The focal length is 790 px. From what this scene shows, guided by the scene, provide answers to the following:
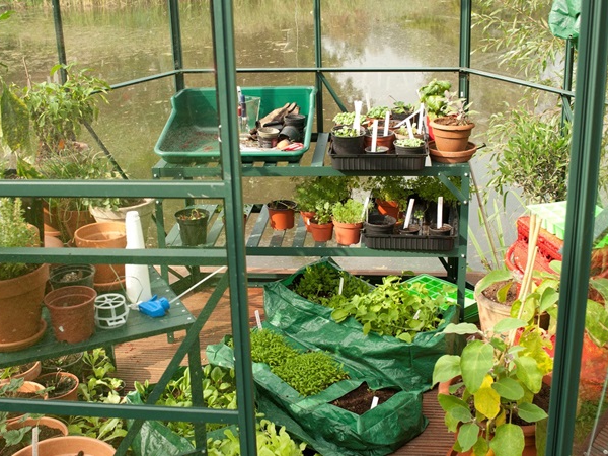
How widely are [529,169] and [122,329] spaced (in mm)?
2704

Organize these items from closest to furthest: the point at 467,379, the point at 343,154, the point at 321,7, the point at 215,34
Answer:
the point at 215,34, the point at 467,379, the point at 343,154, the point at 321,7

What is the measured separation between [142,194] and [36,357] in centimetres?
63

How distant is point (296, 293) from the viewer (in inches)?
170

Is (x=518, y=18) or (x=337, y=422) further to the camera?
(x=518, y=18)

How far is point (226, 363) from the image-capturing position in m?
2.44

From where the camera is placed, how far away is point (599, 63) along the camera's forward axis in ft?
6.65

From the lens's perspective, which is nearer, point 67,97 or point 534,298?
point 67,97

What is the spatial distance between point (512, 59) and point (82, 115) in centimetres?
383

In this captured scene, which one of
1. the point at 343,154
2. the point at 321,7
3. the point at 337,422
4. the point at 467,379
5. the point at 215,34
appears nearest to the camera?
the point at 215,34

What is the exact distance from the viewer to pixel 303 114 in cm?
495

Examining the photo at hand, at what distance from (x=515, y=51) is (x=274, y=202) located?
6.14 ft

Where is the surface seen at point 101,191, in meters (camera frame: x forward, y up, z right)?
(2.22, 0.10, -0.57)

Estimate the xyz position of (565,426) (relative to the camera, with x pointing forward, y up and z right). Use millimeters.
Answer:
(2365, -593, 784)

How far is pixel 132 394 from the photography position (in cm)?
249

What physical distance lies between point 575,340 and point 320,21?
3.19 meters

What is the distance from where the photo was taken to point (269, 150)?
4.22 metres

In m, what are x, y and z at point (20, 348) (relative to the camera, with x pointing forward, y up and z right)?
(2.38, -0.36, -0.85)

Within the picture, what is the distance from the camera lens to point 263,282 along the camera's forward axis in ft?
16.9

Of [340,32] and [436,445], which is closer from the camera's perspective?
[436,445]

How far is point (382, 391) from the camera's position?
3.71 meters

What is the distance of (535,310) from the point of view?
132 inches

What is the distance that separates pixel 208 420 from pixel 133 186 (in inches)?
28.9
